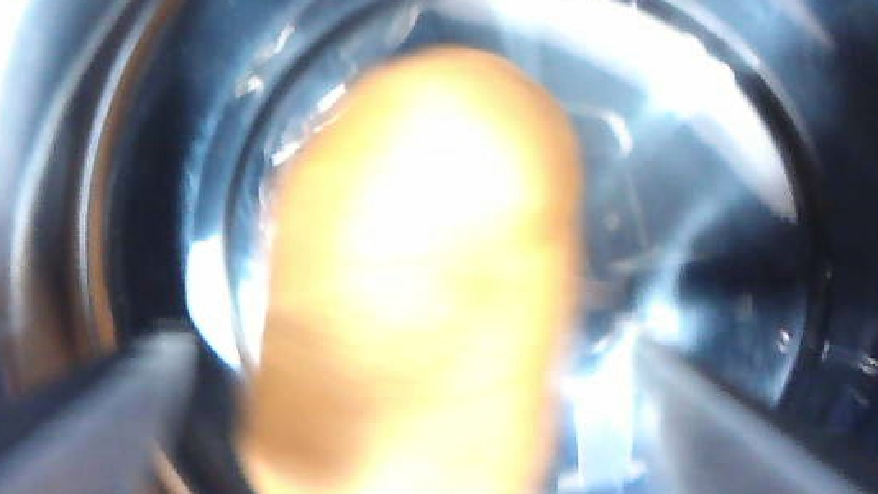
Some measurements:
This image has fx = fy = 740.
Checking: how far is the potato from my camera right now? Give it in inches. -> About 4.5 inches
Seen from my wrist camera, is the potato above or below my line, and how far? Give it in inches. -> 0.7 inches up
